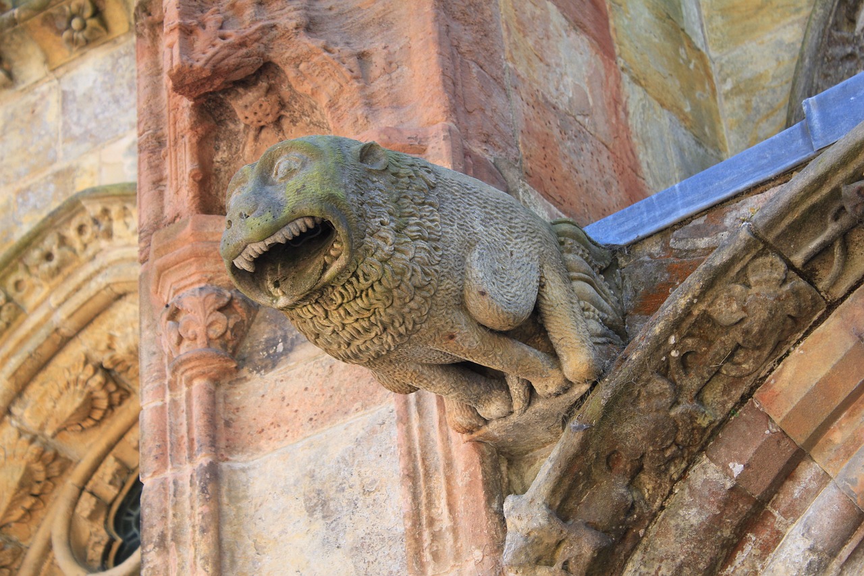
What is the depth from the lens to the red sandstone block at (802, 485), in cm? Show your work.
Edges: (819, 466), (779, 515)
Actual size across the view ≈ 13.3 cm
Apparent size = √((819 − 779)² + (515 − 466)²) = 63 px
Focal length ≈ 1400 px
Depth = focal length × actual size / apparent size = 1400 × 13.3 / 63 = 295.6 cm
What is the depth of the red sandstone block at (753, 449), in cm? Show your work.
Edges: (725, 425), (785, 477)
Actual size across the view ≈ 16.8 cm
Apparent size = √((785 − 725)² + (477 − 425)²) = 79 px
Depth = focal length × actual size / apparent size = 1400 × 16.8 / 79 = 297.7 cm
